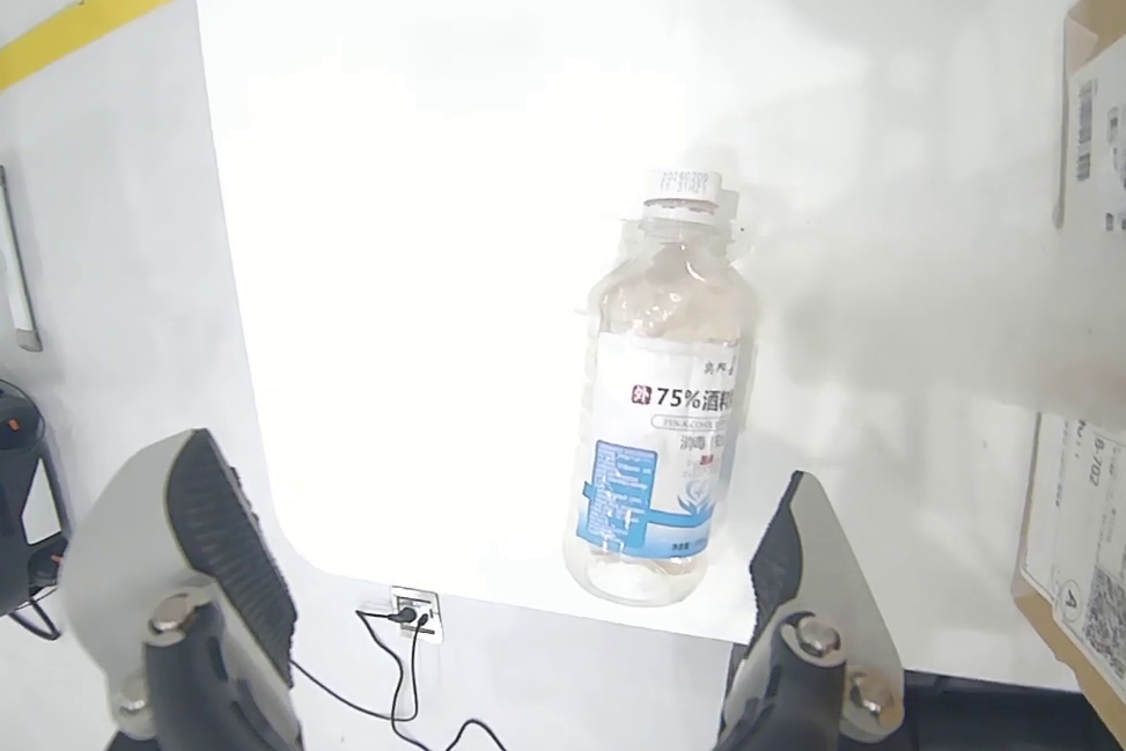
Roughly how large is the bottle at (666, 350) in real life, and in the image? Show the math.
True size: about 17.6 cm
Edges: (640, 604), (685, 171)
Apparent size = sqrt((685 - 640)^2 + (604 - 171)^2) = 435 px
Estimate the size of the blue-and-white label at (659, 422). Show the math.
True size: about 8.7 cm
Edges: (644, 557), (669, 341)
Apparent size = sqrt((669 - 644)^2 + (557 - 341)^2) = 217 px
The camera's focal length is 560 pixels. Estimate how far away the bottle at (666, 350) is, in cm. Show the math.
Distance = focal length * true size / apparent size = 560 * 17.6 / 435 = 22.7 cm
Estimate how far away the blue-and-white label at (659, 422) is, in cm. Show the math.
Distance = focal length * true size / apparent size = 560 * 8.7 / 217 = 22.5 cm
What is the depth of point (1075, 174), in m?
0.183
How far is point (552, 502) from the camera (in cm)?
31.1
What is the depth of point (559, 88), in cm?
25.3
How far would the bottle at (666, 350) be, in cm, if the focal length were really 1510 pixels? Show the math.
Distance = focal length * true size / apparent size = 1510 * 17.6 / 435 = 61.1 cm
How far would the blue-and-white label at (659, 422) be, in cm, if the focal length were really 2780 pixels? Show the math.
Distance = focal length * true size / apparent size = 2780 * 8.7 / 217 = 111.5 cm
